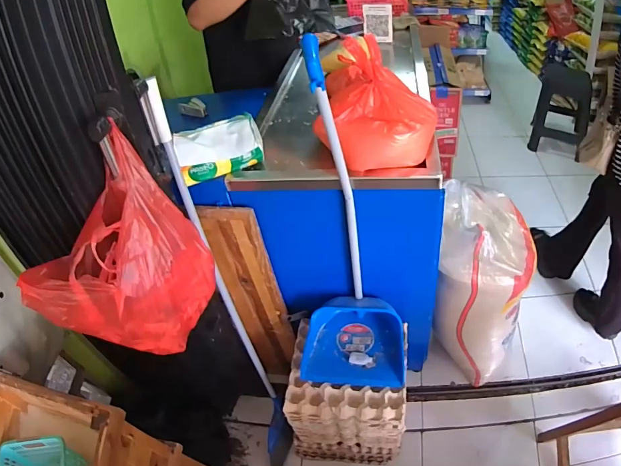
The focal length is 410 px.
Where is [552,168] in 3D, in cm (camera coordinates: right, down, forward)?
(133.3, -34.8, 196.7)

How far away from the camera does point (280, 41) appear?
1.081 m

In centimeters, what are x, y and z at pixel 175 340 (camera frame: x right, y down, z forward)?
(-27.1, 21.4, 76.8)

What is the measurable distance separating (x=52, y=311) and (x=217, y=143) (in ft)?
1.645

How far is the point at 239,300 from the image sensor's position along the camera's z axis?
1.149 meters

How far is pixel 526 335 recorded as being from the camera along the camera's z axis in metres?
1.371

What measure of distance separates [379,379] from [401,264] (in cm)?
29.4

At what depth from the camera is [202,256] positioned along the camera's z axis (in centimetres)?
80.5

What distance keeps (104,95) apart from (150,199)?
20.0 cm

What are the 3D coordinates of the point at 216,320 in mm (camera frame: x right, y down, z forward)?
(-252, 231, 1056)

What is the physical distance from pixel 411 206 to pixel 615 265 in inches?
33.59

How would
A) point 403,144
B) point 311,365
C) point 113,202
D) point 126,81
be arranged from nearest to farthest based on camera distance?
point 126,81 < point 113,202 < point 403,144 < point 311,365

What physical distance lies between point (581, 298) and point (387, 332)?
0.897 m

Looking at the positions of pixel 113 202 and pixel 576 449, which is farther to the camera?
pixel 576 449

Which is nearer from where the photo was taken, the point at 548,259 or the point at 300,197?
the point at 300,197

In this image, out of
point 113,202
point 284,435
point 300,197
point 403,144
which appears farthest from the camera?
point 284,435

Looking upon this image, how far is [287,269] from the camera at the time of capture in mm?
1079

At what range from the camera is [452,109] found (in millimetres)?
1491

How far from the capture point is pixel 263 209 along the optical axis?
93.4cm

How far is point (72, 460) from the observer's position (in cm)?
65.4

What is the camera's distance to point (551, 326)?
136.9 cm

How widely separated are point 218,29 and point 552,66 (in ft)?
7.268

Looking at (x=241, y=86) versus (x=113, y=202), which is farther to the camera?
(x=241, y=86)
